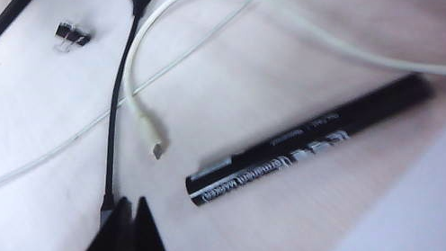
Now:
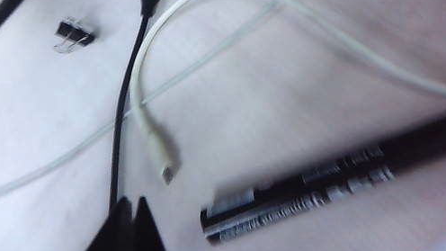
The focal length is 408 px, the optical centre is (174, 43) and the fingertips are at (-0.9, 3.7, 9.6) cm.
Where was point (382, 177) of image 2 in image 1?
[338, 137]
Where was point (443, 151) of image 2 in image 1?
[388, 112]
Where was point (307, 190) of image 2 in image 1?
[275, 154]
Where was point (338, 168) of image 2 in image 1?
[301, 131]
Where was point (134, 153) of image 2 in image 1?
[127, 137]
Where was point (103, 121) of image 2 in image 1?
[100, 111]
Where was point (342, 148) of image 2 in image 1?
[306, 117]
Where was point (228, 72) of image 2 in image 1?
[210, 61]
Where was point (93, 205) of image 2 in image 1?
[91, 183]
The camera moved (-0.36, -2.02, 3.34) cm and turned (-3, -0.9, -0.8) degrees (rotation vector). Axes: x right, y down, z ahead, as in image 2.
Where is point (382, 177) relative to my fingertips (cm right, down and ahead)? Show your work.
Match in image 1: (338, 137)
Lens distortion: small
Without the rotation = (338, 137) rotated by (3, 0.9, 0.8) degrees = (342, 118)
Shift in y = 118 − 177 = -59 px
Pixels from centre = 118 − 43 = 75 px
Depth = (focal length × move down − pixels from centre × move ahead) / shift = (408 × (-2.02) − 75 × 3.34) / (-59) = (-824.16 − 250.5) / (-59) = -1074.66 / (-59) = 18.2 cm
Right of the camera = (x − centre x) × depth / focal length = (382 − 174) × 18.2 / 408 = 9.3 cm
Down from the camera = (y − centre y) × depth / focal length = (177 − 43) × 18.2 / 408 = 6.0 cm
From the fingertips = (right, down, depth) − fingertips = (9.3, 6.0, 18.2) − (-0.9, 3.7, 9.6) = (10.2, 2.3, 8.6) cm
Between the fingers? no
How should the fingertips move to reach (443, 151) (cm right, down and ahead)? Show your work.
Match in image 1: (388, 112)
Lens distortion: small
Without the rotation = (388, 112) rotated by (3, 0.9, 0.8) degrees = (394, 94)
Shift in y = 94 − 151 = -57 px
Pixels from centre = 94 − 43 = 51 px
Depth = (focal length × move down − pixels from centre × move ahead) / shift = (408 × (-2.02) − 51 × 3.34) / (-57) = (-824.16 − 170.34) / (-57) = -994.5 / (-57) = 17.4 cm
Right of the camera = (x − centre x) × depth / focal length = (443 − 174) × 17.4 / 408 = 11.5 cm
Down from the camera = (y − centre y) × depth / focal length = (151 − 43) × 17.4 / 408 = 4.6 cm
From the fingertips = (right, down, depth) − fingertips = (11.5, 4.6, 17.4) − (-0.9, 3.7, 9.6) = (12.4, 0.9, 7.8) cm
Between the fingers? no
